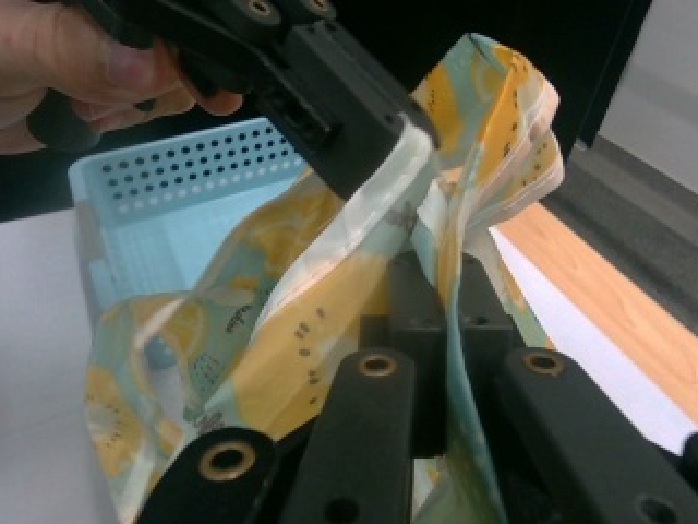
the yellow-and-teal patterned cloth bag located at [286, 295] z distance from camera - 4 inches
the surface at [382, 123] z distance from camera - 4 inches
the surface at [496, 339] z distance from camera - 3 inches
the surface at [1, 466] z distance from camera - 14 inches
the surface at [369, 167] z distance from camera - 3 inches
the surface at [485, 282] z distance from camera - 4 inches
